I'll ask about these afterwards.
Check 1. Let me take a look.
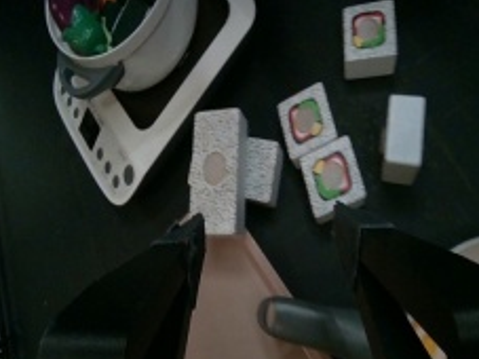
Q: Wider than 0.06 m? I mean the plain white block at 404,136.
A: no
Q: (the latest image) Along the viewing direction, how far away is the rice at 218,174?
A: around 0.250 m
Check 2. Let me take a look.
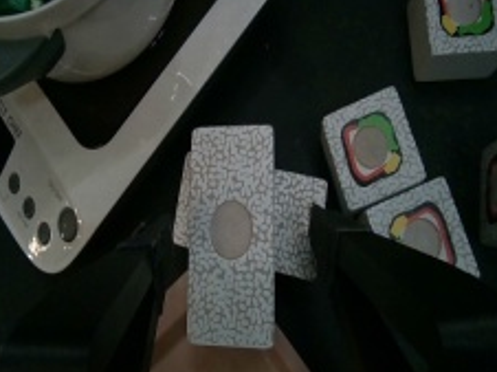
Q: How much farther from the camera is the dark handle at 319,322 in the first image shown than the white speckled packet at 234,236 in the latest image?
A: 0.055 m
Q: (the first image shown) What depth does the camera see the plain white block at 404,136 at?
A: around 0.220 m
